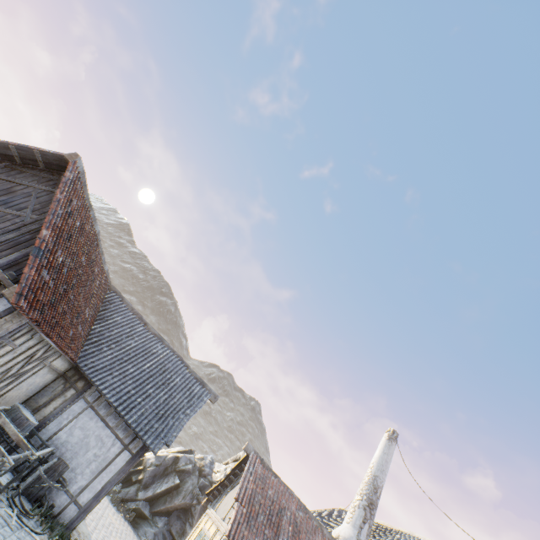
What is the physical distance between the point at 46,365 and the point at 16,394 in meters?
1.26

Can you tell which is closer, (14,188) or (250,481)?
(14,188)

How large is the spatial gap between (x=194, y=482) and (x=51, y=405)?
1225cm

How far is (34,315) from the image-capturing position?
232 inches

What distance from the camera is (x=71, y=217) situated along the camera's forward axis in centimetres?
744

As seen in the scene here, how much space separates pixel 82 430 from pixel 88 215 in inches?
291

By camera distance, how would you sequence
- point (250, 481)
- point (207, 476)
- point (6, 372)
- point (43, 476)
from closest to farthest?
point (6, 372) < point (43, 476) < point (250, 481) < point (207, 476)

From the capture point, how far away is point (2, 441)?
23.9ft

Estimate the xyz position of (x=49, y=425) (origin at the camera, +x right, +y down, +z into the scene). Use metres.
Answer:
(-7.46, 5.26, 9.12)

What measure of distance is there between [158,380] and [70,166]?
8466 millimetres

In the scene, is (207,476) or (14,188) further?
(207,476)

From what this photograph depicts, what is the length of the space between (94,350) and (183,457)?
12.6 meters

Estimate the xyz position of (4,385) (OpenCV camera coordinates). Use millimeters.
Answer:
(-7271, 3156, 7398)

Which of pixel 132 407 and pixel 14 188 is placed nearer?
pixel 14 188

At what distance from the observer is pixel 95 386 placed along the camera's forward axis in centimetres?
942

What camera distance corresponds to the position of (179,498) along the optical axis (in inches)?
636

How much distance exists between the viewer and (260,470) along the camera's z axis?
489 inches

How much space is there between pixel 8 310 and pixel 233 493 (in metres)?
11.7

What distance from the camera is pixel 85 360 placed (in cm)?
978

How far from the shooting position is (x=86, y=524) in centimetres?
1002

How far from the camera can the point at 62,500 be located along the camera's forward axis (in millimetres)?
8414

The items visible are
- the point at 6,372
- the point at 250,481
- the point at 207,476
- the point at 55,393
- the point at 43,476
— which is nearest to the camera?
the point at 6,372

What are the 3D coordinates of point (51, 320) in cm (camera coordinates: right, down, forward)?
(-559, 128, 690)
